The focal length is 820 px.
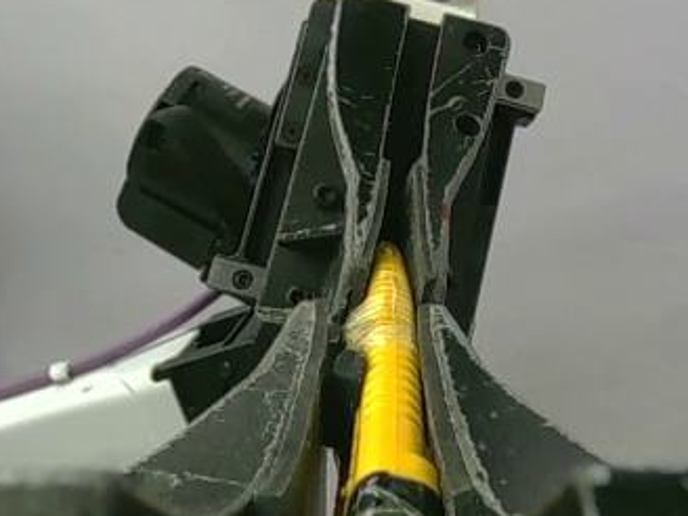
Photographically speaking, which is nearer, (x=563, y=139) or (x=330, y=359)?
(x=330, y=359)

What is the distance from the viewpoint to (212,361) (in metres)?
0.328

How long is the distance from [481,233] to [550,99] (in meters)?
0.422

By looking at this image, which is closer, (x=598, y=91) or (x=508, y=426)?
(x=508, y=426)

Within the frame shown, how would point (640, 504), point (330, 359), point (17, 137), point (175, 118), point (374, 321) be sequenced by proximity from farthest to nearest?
point (17, 137), point (175, 118), point (374, 321), point (330, 359), point (640, 504)

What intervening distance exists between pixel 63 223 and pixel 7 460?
370 millimetres

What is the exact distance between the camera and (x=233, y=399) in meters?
0.101

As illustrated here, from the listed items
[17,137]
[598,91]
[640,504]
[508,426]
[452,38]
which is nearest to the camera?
[640,504]

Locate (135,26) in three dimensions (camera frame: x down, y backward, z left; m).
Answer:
(-0.185, -0.653, 0.166)

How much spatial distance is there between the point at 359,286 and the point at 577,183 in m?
0.528

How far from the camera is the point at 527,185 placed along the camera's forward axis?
65.5cm

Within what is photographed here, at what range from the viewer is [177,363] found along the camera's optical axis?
1.084ft

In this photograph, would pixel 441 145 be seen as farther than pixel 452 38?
No

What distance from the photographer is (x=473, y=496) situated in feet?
0.228

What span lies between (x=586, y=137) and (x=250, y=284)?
46.3cm

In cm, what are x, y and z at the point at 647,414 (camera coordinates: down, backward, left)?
(13.3, -69.4, -25.9)

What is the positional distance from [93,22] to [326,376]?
611mm

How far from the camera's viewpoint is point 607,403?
695mm

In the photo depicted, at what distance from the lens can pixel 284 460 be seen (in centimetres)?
8.3

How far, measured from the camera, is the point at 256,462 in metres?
0.082

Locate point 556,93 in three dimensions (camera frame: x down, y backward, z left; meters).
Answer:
(-0.130, -0.634, -0.169)

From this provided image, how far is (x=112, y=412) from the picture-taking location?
34.2 cm

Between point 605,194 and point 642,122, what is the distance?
6.4 cm
